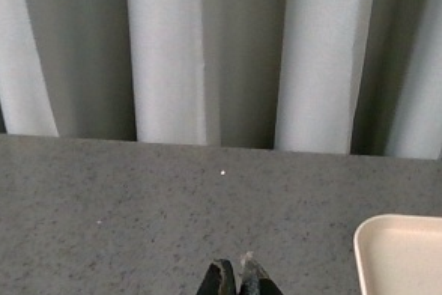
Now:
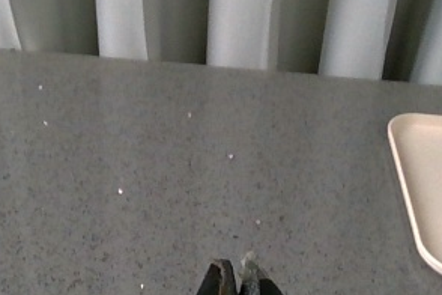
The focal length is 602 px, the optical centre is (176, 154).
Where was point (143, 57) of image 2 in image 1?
[53, 134]
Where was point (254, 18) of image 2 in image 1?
[186, 88]
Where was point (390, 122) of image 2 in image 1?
[357, 228]
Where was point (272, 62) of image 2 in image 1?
[213, 137]
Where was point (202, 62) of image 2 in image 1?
[130, 135]
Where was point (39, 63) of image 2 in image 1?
out of view
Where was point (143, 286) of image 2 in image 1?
out of view
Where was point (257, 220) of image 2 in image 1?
out of view
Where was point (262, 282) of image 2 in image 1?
on the gripper
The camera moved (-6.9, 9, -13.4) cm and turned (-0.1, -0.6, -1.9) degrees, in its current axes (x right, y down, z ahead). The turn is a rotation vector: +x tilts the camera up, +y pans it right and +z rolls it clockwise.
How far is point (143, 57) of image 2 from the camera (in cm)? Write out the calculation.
Match in image 1: (53, 134)
Lens distortion: small
Corrected for the turn = (53, 134) rotated by (0.1, 0.6, 1.9) degrees = (60, 129)
Disparity in x = 60 - 143 = -83 px
Pixels from centre = 60 - 176 = -116 px
Depth = (focal length * move right - pixels from centre * move ahead) / disparity = (602 * (-6.9) - (-116) * (-13.4)) / (-83) = (-4153.8 - 1554.4) / (-83) = -5708.2 / (-83) = 68.8 cm
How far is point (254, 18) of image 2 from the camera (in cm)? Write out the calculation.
Match in image 1: (186, 88)
Lens distortion: small
Corrected for the turn = (186, 88) rotated by (0.1, 0.6, 1.9) degrees = (195, 87)
Disparity in y = 87 - 18 = 69 px
Pixels from centre = 87 - 154 = -67 px
Depth = (focal length * move down - pixels from centre * move ahead) / disparity = (602 * 9 - (-67) * (-13.4)) / 69 = (5418 - 897.8) / 69 = 4520.2 / 69 = 65.5 cm
